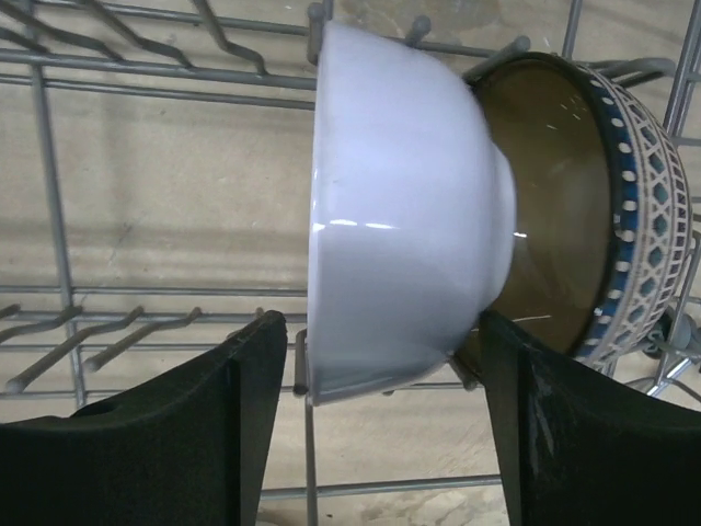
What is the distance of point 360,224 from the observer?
10.8 centimetres

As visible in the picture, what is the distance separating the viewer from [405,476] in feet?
1.089

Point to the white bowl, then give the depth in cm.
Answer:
[398,219], 11.1 cm

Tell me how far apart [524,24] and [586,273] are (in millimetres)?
171

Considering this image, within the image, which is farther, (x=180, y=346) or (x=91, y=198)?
(x=180, y=346)

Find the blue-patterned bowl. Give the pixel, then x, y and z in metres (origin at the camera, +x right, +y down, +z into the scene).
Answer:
[638,209], at (0.071, -0.013, 0.112)

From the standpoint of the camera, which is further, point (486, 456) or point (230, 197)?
point (486, 456)

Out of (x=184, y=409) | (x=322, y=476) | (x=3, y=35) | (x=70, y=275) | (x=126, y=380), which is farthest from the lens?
(x=322, y=476)

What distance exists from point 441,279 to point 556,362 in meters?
0.034

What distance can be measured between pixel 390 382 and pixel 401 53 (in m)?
0.092

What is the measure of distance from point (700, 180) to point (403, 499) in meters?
0.290

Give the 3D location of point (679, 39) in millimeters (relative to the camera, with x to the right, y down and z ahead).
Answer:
(178, -121, 243)

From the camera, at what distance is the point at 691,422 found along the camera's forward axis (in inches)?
2.44

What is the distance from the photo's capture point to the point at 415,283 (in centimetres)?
11.7

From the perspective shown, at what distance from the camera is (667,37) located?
242mm

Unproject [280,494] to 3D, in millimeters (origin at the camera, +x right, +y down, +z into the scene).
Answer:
(-46, 156, 321)

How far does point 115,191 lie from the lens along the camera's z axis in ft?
0.799

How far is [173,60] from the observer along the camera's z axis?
0.739 feet

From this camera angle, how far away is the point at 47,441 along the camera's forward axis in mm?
46
